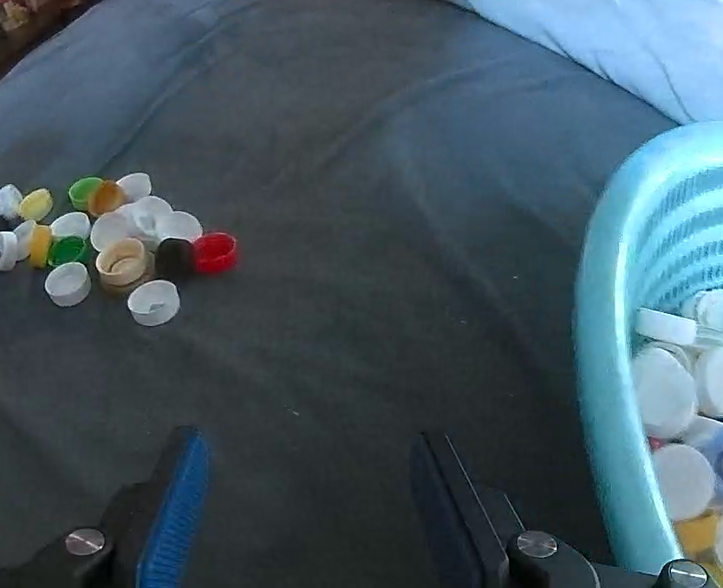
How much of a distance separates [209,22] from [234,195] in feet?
1.346

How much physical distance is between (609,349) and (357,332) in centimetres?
15.6

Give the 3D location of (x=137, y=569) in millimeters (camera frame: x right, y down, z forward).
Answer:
(-33, 41, 67)

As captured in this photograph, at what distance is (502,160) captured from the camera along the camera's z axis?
0.395 meters

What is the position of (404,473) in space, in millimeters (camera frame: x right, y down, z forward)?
(21, 81, 235)

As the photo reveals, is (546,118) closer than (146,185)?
No

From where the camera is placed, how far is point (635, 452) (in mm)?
135

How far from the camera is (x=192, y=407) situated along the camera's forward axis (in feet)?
0.853

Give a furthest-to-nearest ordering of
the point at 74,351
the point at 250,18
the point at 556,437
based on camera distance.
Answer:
the point at 250,18 > the point at 74,351 > the point at 556,437

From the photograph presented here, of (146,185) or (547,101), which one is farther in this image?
(547,101)

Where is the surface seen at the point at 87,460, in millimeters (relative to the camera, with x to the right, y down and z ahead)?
(-137, 85, 236)

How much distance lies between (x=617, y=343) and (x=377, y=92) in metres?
0.381

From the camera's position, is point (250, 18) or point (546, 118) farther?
point (250, 18)

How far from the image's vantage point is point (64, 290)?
307 millimetres

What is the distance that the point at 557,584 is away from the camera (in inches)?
2.60

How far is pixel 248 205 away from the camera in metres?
0.371

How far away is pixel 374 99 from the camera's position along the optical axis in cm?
46.6

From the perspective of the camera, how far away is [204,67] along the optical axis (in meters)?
0.543

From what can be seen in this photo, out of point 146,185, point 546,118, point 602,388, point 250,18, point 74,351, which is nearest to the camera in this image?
point 602,388

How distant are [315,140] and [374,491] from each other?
11.49 inches

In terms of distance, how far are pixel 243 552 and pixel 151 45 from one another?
0.634 m

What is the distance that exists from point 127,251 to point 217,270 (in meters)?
0.064

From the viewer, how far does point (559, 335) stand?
0.931 feet
